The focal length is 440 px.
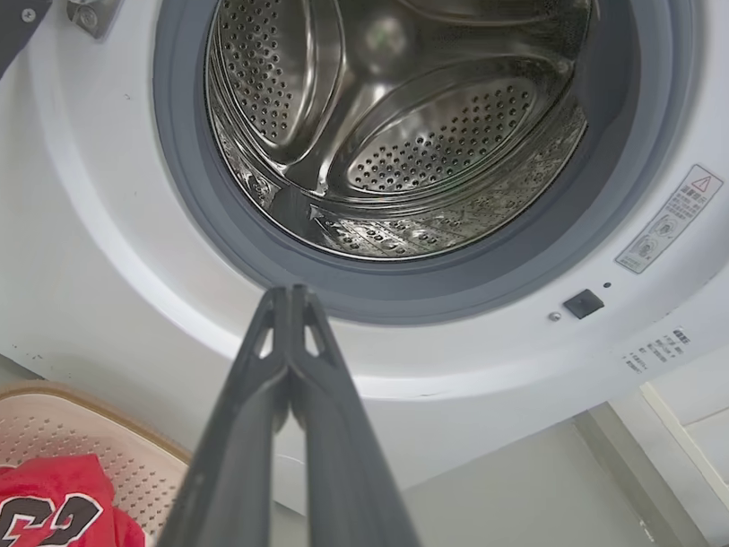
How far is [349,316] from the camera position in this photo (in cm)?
40.4

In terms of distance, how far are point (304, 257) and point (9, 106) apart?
10.38 inches

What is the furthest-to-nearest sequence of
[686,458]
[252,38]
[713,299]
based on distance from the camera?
[686,458] > [252,38] > [713,299]

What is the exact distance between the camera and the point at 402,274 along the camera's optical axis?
435mm

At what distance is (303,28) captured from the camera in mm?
607

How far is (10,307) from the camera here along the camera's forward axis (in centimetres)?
39.4

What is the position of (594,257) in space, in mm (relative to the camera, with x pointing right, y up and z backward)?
(172, 12, -365)

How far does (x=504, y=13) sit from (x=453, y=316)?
0.433 meters

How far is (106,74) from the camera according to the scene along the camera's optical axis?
28.5 centimetres

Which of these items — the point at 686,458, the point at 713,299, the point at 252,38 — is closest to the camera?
the point at 713,299

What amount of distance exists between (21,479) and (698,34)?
570 mm

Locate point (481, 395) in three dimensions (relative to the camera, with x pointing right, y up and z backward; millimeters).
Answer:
(106, -113, -428)

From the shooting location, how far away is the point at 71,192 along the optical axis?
31.8 cm

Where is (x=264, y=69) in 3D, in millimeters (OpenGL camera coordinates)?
(-147, 302, -643)

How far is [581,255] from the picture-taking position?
14.17 inches

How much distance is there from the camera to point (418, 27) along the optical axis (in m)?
0.608

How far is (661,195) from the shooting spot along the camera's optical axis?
1.088 feet

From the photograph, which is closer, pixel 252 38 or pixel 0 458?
pixel 0 458

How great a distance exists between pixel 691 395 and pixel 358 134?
1.706 meters

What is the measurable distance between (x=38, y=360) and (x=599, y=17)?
0.587 m

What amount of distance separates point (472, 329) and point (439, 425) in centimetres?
11.4

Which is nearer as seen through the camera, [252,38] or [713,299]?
[713,299]
